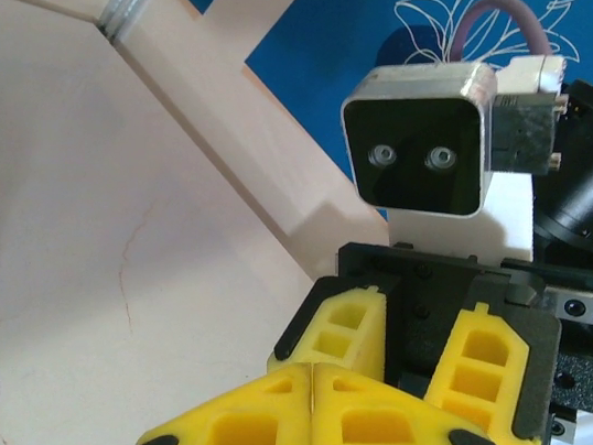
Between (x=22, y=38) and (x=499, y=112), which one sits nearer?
(x=499, y=112)

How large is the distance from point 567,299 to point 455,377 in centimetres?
5.6

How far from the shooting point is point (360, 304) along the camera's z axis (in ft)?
0.450

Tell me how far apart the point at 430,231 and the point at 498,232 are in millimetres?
24

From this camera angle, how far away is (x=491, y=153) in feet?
0.418

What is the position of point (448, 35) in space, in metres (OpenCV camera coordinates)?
(0.216, -0.266, 0.608)

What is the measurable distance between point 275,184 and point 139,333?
40.8 cm

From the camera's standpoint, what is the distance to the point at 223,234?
1.875 ft

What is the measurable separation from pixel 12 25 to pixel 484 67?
0.631 m

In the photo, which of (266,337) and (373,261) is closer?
(373,261)

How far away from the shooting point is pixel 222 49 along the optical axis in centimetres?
73.1

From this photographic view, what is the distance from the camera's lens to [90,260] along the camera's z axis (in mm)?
392

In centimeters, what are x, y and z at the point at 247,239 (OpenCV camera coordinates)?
(-6.8, 2.4, 60.6)

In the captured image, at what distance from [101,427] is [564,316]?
0.297m

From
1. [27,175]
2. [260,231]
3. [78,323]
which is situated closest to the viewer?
[78,323]

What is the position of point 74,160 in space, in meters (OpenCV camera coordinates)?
(-0.237, -0.066, 0.464)

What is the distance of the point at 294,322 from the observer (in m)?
0.137

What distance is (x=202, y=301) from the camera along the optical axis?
45.7 centimetres

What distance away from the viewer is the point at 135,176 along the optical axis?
1.711 feet

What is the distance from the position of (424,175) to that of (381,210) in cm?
54.6

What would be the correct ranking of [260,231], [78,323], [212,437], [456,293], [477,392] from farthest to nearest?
[260,231] → [78,323] → [456,293] → [477,392] → [212,437]

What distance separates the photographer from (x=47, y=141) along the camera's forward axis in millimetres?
455

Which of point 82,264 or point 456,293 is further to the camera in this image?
point 82,264
